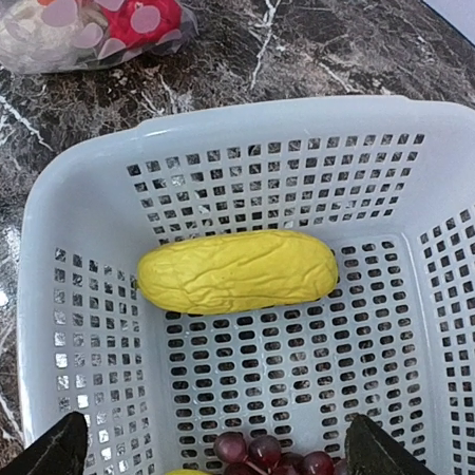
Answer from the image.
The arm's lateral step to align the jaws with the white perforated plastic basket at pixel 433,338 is 150 mm to the right.
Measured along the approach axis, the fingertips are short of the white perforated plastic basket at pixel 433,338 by 108 mm.
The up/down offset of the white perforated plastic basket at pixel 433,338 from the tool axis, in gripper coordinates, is 59 mm down.
